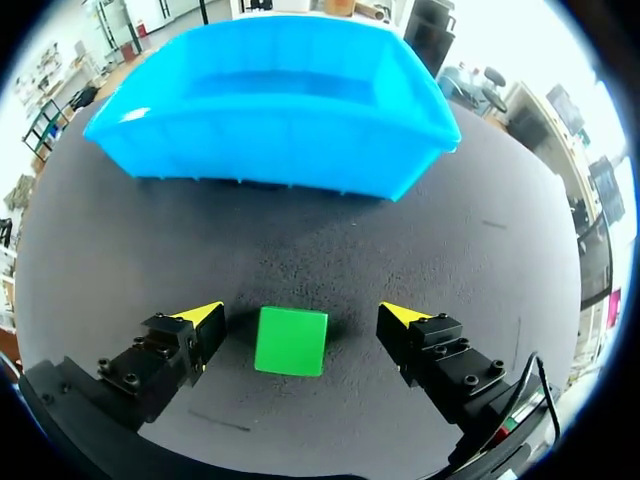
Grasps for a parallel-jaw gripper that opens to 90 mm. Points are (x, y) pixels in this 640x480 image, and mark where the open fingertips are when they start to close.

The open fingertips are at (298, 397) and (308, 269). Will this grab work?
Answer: Yes

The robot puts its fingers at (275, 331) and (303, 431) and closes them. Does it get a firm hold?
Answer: No

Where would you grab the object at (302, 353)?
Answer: [[243, 331], [342, 338]]

